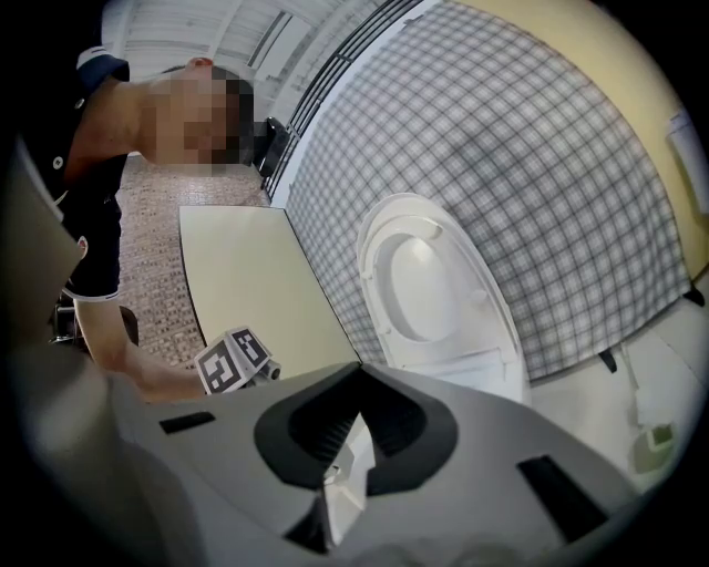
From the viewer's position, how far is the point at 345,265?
1.015m

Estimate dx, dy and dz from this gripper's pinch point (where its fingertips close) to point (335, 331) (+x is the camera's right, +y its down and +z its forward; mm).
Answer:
(-159, 310, 1116)

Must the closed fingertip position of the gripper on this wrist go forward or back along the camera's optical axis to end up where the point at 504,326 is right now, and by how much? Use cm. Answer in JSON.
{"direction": "forward", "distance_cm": 17.8}

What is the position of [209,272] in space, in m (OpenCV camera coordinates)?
(-0.853, -0.059, 0.788)

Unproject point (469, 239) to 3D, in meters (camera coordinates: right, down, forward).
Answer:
(0.262, -0.102, 0.344)

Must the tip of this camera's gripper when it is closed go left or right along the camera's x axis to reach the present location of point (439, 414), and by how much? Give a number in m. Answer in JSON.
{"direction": "right", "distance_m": 0.037}

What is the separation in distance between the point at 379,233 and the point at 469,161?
42.0cm

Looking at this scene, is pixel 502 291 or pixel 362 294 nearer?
pixel 502 291

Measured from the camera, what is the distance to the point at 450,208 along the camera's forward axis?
529 millimetres

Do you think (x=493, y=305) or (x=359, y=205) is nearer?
(x=493, y=305)

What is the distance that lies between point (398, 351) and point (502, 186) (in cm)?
64.5

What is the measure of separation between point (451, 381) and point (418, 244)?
0.380 m

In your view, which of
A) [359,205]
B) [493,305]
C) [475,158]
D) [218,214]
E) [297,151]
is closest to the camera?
[493,305]

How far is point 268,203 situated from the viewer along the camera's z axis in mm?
3087

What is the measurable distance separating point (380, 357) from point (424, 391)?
1075 millimetres

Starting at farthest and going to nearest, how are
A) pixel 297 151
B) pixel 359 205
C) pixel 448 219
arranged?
pixel 297 151
pixel 359 205
pixel 448 219

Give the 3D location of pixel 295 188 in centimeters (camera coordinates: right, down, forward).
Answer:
(-48.5, -73.9, 116.7)

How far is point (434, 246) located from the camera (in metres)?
0.384

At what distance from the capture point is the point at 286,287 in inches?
43.65

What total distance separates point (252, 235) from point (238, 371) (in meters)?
1.213

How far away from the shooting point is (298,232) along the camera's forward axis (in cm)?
132.2

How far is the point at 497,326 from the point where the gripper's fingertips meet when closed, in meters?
0.380

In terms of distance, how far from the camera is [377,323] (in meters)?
0.540

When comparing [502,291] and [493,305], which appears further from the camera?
[502,291]

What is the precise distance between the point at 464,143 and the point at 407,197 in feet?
1.107

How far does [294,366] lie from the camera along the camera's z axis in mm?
910

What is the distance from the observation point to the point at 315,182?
97.2 centimetres
